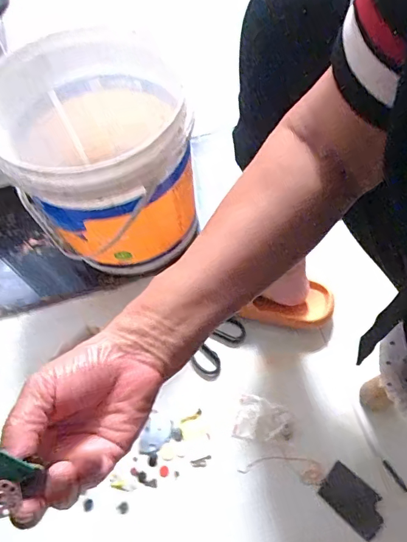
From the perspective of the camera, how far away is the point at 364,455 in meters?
0.562

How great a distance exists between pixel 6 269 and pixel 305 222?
0.720 metres

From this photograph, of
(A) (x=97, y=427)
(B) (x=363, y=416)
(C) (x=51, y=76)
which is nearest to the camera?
(A) (x=97, y=427)

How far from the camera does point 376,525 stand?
51.3 centimetres

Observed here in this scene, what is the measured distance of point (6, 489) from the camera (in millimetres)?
236

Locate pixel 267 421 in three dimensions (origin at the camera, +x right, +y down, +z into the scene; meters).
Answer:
(0.090, 0.212, 0.592)

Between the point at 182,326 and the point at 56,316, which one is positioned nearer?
the point at 182,326

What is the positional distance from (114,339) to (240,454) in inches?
14.69

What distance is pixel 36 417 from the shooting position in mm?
255

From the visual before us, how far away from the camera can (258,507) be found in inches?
21.45

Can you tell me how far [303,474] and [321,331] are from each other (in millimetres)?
202

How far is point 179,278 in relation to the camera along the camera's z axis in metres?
0.312

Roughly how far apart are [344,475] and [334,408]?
90mm

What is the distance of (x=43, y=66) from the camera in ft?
2.137

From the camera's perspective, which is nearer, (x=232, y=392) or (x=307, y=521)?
(x=307, y=521)

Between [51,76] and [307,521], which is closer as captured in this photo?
[307,521]

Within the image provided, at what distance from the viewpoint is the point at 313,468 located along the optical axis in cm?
56.4

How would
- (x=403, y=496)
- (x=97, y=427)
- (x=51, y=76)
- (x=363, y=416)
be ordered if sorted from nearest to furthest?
1. (x=97, y=427)
2. (x=403, y=496)
3. (x=363, y=416)
4. (x=51, y=76)

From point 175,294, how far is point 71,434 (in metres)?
0.115

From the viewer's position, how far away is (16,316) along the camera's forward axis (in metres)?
0.731

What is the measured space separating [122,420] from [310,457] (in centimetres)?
38.7

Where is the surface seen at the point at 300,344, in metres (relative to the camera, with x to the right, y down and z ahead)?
(0.146, 0.110, 0.633)

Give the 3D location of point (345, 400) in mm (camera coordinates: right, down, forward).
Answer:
(204, 186, 597)
